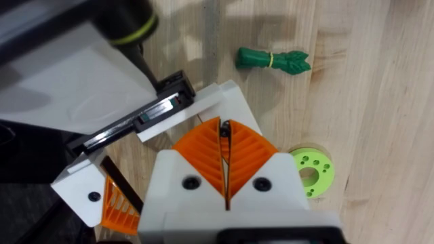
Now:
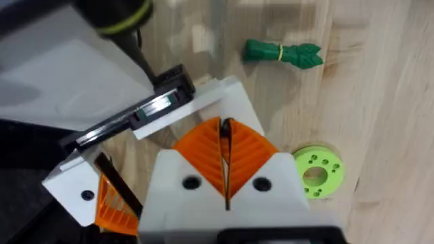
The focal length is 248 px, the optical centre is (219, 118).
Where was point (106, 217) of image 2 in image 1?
[112, 218]
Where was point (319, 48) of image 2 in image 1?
[307, 55]
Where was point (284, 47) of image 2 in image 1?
[274, 54]
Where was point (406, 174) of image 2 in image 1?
[392, 172]
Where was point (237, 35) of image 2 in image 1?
[229, 44]
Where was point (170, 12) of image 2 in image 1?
[166, 23]
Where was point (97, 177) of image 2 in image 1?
[104, 179]
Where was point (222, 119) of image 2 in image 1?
[221, 120]
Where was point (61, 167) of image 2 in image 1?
[69, 170]
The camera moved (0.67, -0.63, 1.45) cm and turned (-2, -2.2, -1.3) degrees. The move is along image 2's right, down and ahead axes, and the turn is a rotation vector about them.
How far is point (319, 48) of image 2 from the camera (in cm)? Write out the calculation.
Same point in image 1: (307, 55)
Lens distortion: small
With the camera's turn undone = (307, 55) rotated by (2, 2.2, 1.3) degrees = (320, 47)
Parallax in x = 320 - 319 = 1 px, too small to triangulate
Depth ≈ 32.3 cm
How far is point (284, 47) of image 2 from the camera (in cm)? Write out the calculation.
Same point in image 1: (274, 54)
Lens distortion: small
With the camera's turn undone = (274, 54) rotated by (2, 2.2, 1.3) degrees = (286, 45)
Parallax in x = 286 - 284 = 2 px, too small to triangulate
Depth ≈ 32.2 cm
